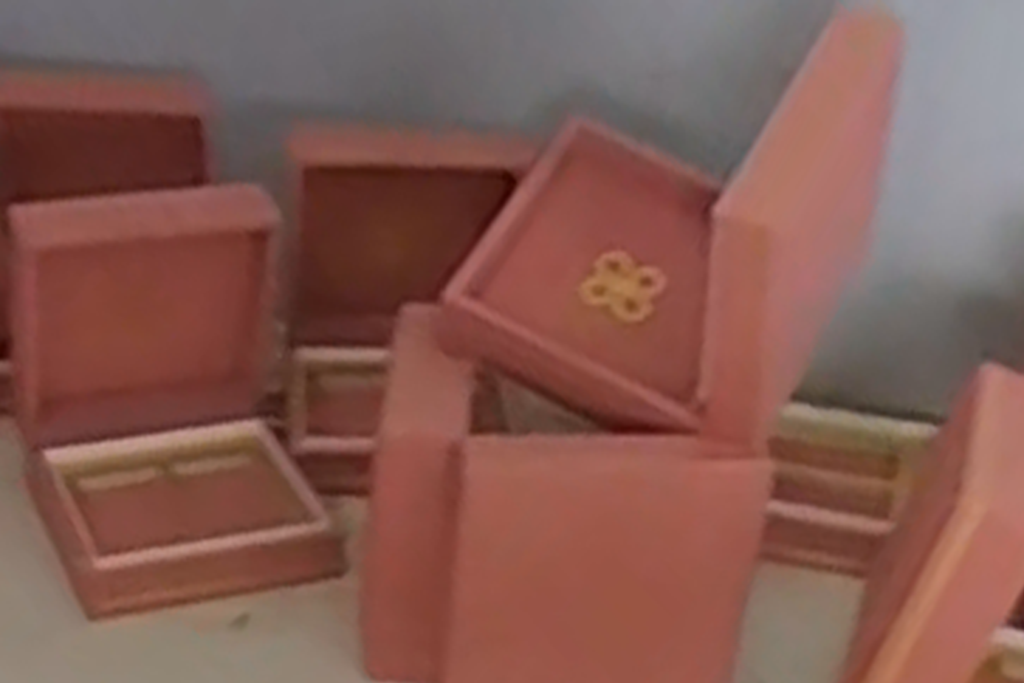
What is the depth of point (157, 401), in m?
0.55
